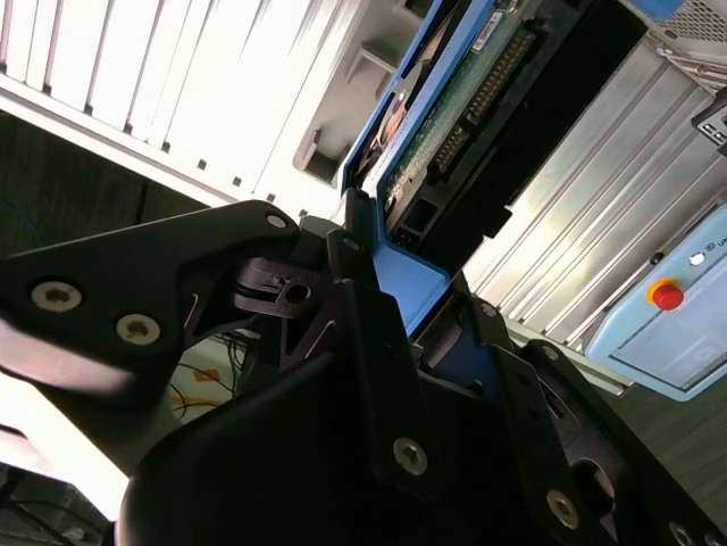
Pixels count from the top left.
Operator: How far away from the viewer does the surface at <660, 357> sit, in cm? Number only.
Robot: 58.6
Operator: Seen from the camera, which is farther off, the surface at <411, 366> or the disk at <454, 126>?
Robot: disk at <454, 126>
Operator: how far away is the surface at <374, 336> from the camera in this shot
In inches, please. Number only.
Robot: 3.4
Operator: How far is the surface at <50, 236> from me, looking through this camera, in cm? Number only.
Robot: 143.5
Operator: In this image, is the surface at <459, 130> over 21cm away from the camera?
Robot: No
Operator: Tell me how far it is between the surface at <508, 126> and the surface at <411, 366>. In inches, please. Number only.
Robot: 2.8
